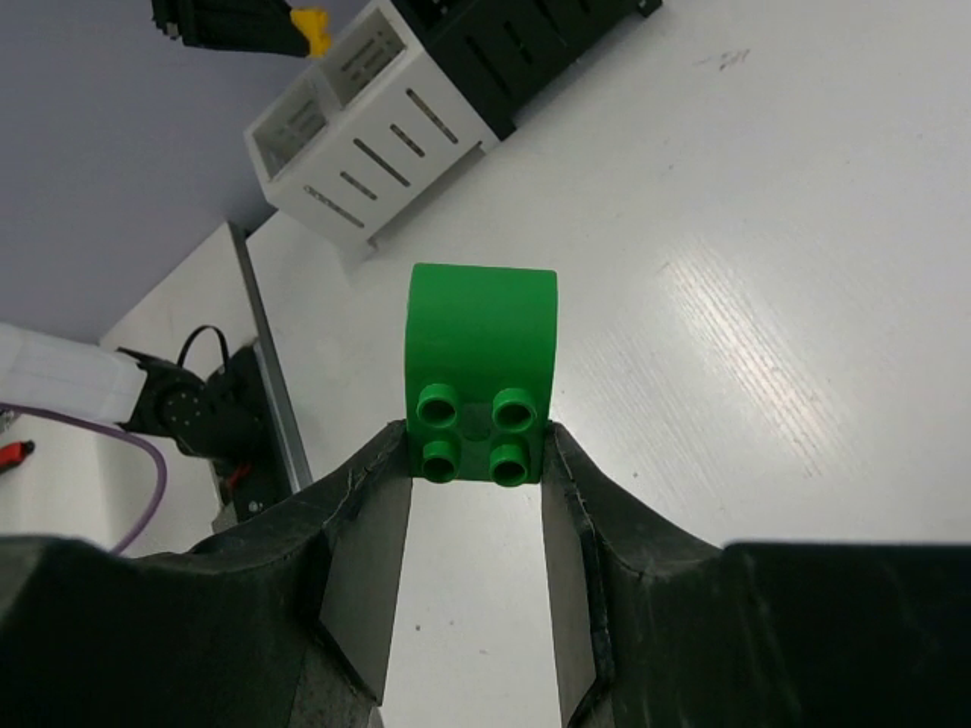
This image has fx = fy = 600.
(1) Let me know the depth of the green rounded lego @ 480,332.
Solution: 0.13 metres, roughly.
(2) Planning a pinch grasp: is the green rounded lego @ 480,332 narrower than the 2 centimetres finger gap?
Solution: no
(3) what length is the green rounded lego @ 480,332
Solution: About 0.05 metres.
